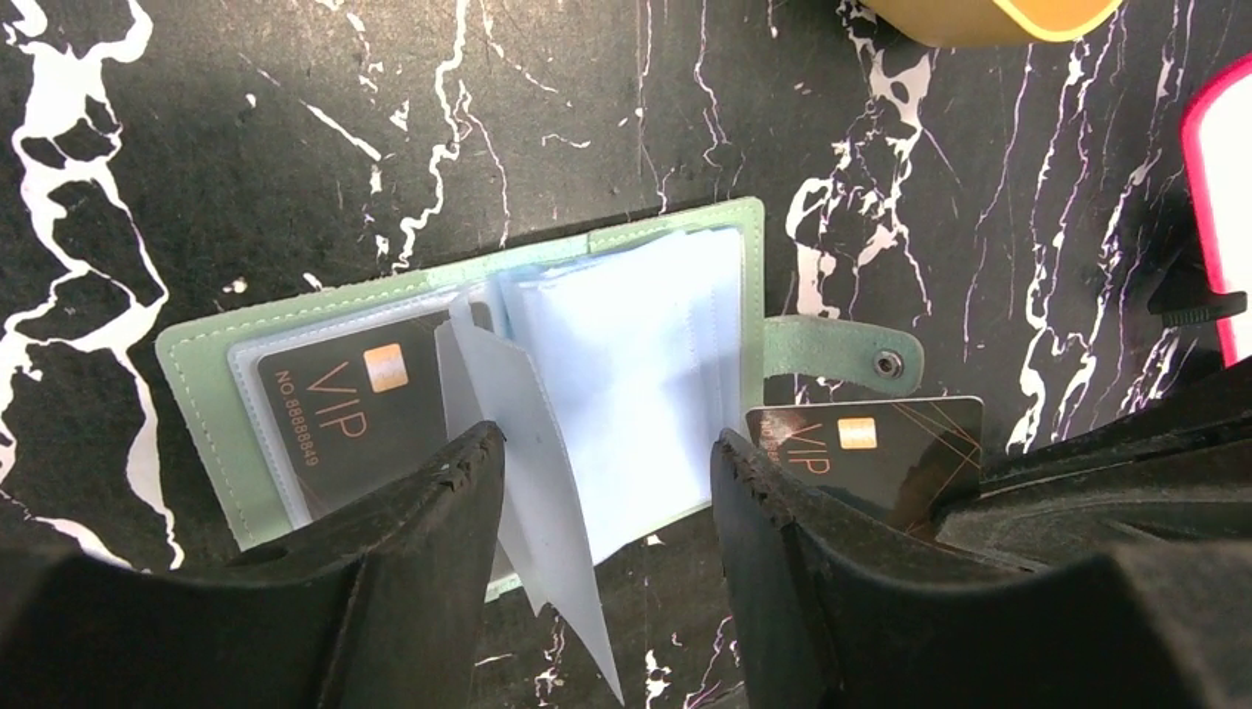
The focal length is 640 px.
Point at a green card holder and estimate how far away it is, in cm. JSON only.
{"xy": [858, 353], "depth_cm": 20.5}
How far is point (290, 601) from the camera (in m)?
0.052
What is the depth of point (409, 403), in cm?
15.8
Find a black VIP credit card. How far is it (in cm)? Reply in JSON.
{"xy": [353, 392], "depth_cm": 15.1}
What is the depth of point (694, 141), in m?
0.179
